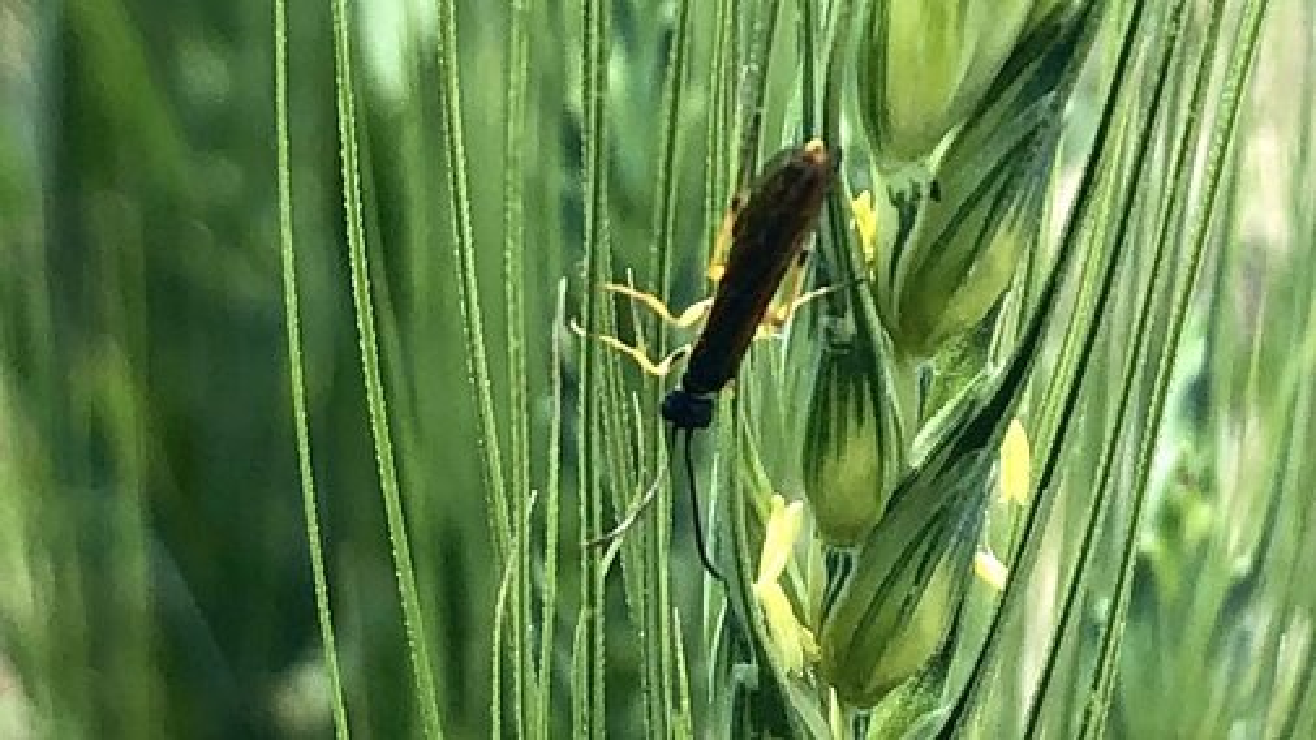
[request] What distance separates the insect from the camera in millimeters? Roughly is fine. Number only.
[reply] 92
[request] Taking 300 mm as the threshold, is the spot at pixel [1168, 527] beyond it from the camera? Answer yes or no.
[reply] No
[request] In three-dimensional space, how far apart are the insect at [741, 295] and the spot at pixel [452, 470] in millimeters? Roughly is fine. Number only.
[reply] 17
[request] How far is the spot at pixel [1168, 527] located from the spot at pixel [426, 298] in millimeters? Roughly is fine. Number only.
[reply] 31
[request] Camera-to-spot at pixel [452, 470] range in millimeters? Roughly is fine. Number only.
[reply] 105
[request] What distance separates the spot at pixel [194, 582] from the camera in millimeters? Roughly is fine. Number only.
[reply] 105
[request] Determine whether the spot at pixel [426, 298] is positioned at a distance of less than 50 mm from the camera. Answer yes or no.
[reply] No
